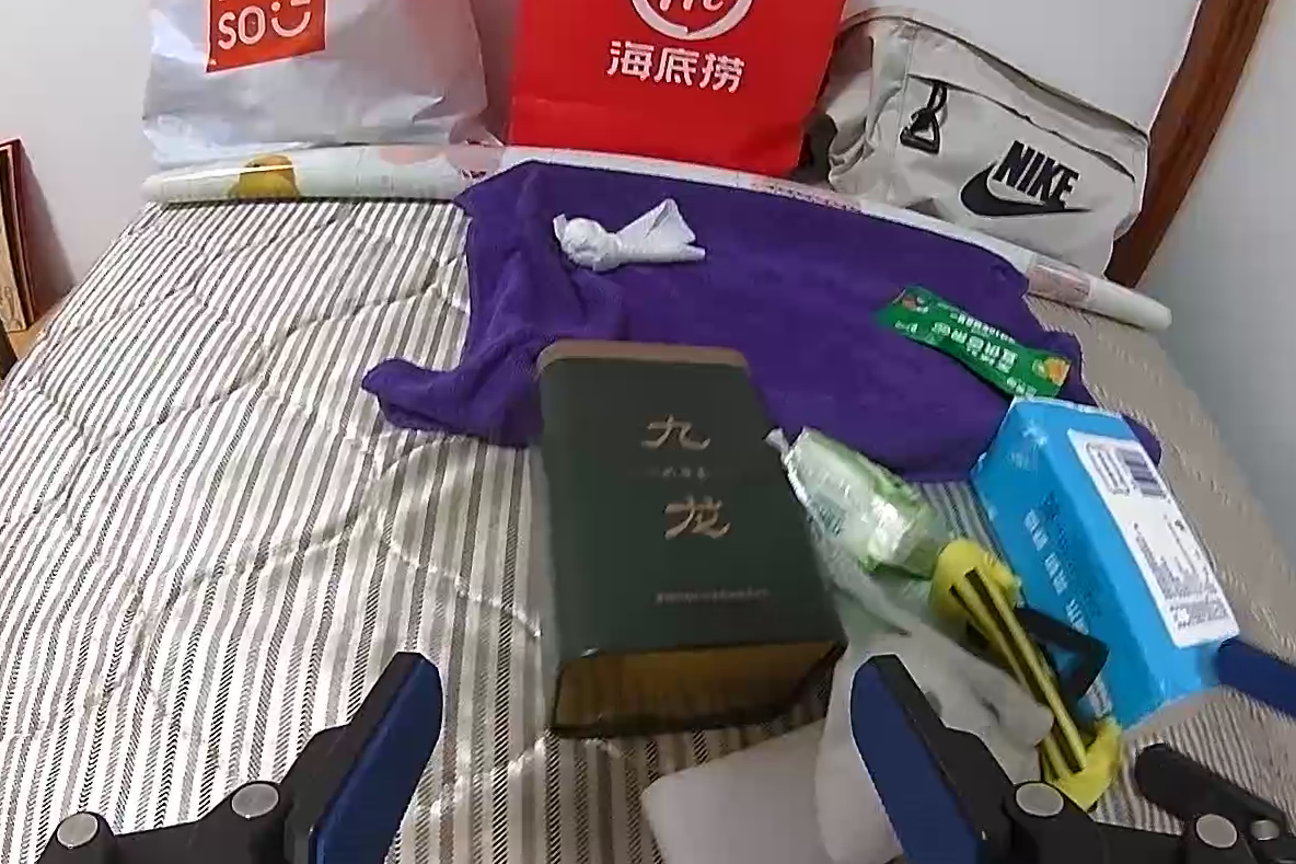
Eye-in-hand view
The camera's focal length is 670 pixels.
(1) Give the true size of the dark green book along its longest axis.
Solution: around 5.1 inches
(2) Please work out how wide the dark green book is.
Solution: around 3.0 inches
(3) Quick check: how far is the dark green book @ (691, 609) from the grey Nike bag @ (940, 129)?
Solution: around 18.6 inches
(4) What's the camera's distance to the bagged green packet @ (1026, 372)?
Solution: around 14.1 inches
